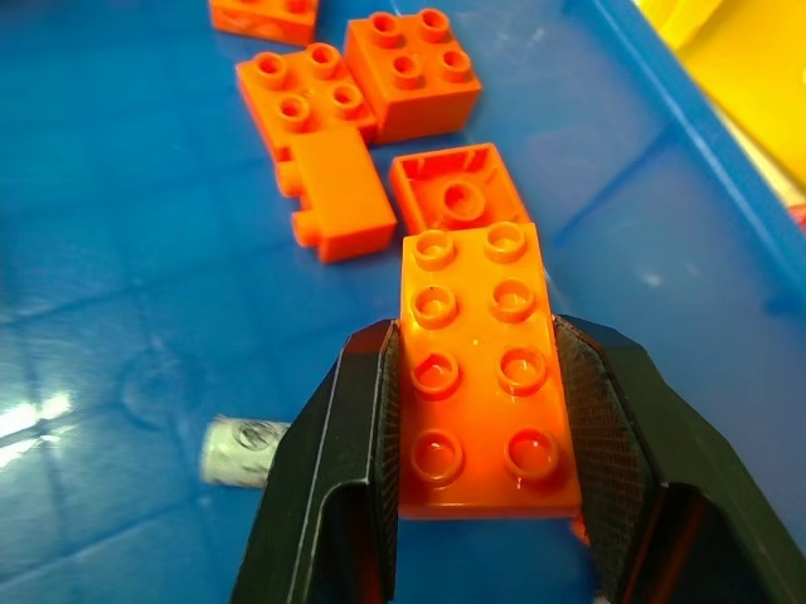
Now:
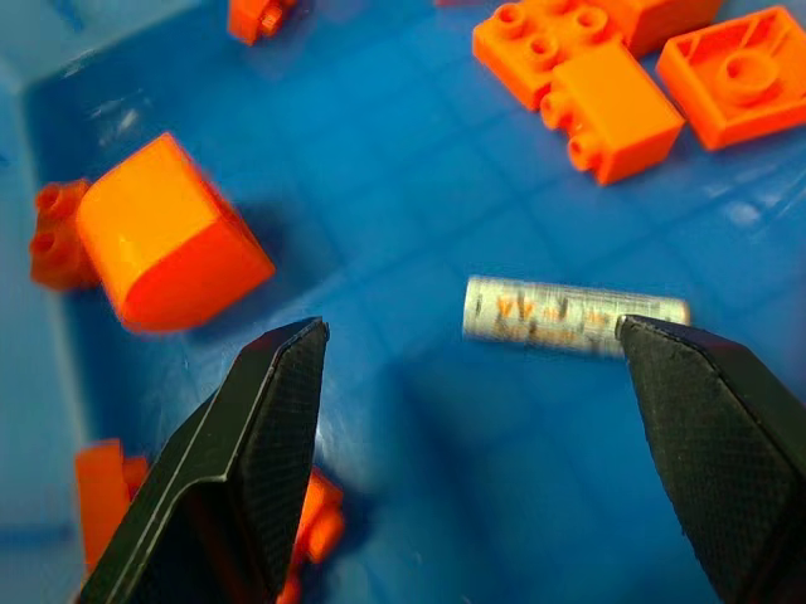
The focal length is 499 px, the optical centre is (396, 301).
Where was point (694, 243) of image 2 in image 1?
hidden
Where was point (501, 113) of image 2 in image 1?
[249, 162]
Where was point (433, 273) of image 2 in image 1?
[125, 323]
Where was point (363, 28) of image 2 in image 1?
[127, 21]
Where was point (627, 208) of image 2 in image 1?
[342, 289]
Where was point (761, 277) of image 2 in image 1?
hidden
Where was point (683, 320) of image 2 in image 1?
hidden
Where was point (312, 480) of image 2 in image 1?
out of view
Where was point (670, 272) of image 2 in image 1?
hidden
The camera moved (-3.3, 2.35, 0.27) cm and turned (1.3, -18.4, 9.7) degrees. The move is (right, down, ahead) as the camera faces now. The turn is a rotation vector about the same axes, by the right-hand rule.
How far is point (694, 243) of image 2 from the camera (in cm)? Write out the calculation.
In image 1: hidden, so can't triangulate
Depth ≈ 12.5 cm
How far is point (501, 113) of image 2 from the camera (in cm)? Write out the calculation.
In image 1: (249, 162)
Lens distortion: small
With the camera's turn undone = (249, 162) rotated by (-1.3, 18.4, -9.7) degrees = (394, 192)
Disparity in x = 394 − 501 = -107 px
Pixels from centre = 394 − 396 = -2 px
Depth = (focal length × move right − pixels from centre × move ahead) ÷ disparity = (499 × (-3.3) − (-2) × 0.27) ÷ (-107) = (-1646.7 − (-0.54)) ÷ (-107) = -1646.16 ÷ (-107) = 15.4 cm
